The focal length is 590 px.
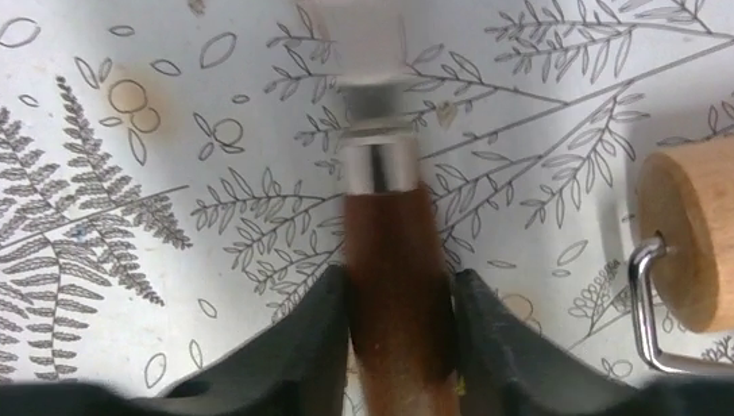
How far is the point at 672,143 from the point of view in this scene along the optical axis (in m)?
0.135

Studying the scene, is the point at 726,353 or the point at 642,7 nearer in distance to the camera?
the point at 642,7

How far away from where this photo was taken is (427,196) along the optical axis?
0.129 m

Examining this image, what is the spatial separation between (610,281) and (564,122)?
4.5 centimetres

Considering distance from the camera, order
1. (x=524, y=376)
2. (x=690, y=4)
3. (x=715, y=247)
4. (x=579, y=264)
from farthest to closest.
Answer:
1. (x=579, y=264)
2. (x=690, y=4)
3. (x=715, y=247)
4. (x=524, y=376)

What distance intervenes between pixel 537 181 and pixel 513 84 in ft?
0.081

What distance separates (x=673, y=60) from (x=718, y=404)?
11.9cm

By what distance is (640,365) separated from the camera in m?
0.156

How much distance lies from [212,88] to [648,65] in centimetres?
10.1

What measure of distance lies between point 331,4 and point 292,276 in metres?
0.068

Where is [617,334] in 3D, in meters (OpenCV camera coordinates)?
(0.068, 0.034, 0.154)

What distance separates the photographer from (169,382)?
0.167 meters

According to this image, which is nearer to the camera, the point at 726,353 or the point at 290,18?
the point at 290,18

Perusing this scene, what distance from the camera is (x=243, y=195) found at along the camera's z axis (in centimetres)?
14.6

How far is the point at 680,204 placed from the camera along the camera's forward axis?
0.363 ft

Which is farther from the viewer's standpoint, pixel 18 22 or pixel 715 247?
pixel 18 22

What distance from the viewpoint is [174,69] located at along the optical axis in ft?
0.449

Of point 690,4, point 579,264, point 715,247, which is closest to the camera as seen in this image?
point 715,247

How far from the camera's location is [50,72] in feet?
0.455

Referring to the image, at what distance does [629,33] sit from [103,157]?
0.417 ft

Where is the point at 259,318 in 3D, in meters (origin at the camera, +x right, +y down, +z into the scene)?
(-0.028, 0.029, 0.158)

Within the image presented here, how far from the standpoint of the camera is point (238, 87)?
13.7cm

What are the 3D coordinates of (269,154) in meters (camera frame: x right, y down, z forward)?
(-0.023, -0.013, 0.142)
